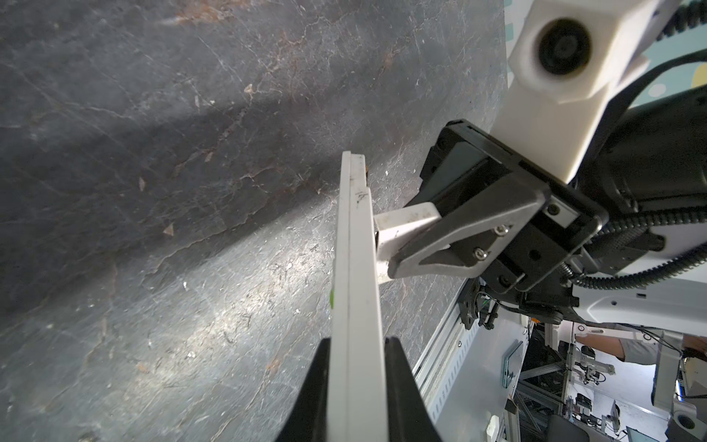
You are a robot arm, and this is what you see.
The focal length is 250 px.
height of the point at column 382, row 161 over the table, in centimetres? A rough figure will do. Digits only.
0
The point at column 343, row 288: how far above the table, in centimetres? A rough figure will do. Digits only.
10
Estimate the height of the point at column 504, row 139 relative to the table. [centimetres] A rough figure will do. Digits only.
11
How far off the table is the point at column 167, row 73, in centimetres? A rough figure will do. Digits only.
0
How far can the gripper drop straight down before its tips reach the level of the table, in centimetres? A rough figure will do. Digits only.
10
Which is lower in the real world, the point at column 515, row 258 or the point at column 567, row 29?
point at column 515, row 258
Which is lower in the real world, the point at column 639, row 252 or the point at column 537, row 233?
point at column 537, row 233
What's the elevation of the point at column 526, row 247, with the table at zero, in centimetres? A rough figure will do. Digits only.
13
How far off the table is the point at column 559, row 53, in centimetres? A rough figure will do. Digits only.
14
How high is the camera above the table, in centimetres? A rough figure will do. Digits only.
16
